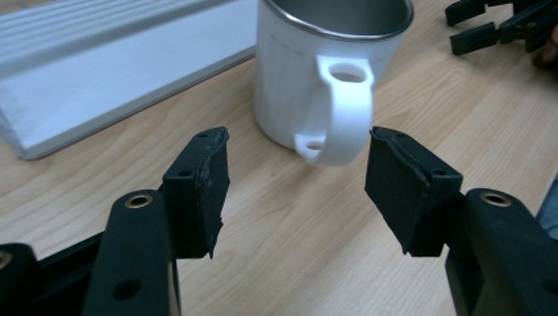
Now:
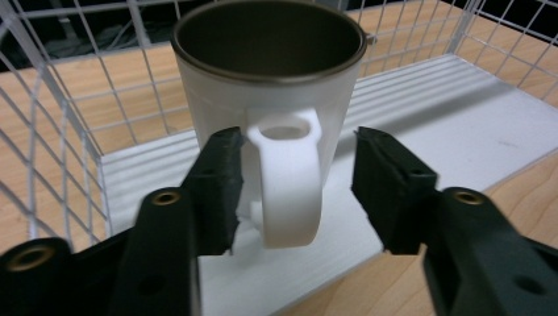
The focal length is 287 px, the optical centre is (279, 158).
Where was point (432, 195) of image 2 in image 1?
on the gripper
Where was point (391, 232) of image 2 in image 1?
on the gripper
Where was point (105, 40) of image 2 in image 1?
out of view
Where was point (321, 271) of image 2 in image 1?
[164, 82]
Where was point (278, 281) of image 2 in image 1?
[130, 90]
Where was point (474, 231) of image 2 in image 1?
on the gripper
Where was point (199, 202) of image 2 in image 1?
on the gripper
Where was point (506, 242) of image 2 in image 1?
on the gripper
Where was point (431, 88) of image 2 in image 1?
out of view
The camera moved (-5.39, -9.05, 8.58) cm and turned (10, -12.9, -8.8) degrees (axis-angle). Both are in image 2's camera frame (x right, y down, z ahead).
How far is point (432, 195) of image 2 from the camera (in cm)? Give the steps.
In image 1: it moves with the camera, so can't triangulate
Estimated depth ≈ 7.5 cm
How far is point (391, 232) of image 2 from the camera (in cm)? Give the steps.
In image 1: it moves with the camera, so can't triangulate
Estimated depth ≈ 8.1 cm
